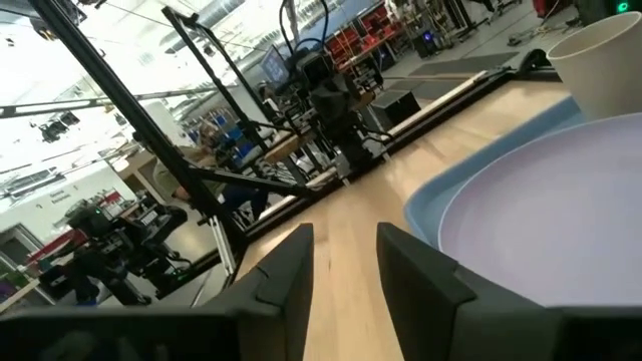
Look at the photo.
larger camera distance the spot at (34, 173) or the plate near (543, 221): The spot at (34, 173)
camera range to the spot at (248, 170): 7.2 feet
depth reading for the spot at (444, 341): 0.2 feet
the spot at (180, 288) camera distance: 2.8 feet
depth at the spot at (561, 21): 11.3 feet
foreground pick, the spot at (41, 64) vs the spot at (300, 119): The spot at (300, 119)
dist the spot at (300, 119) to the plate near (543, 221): 1.3 feet
